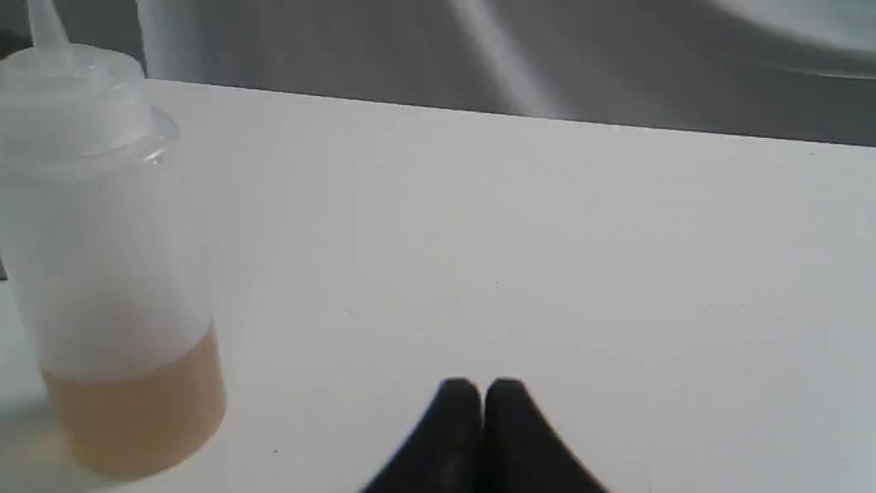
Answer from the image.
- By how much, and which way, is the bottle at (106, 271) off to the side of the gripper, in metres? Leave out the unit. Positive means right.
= -0.134
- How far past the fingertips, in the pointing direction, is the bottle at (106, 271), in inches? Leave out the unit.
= 5.9
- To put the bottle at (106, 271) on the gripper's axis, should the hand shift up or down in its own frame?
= down
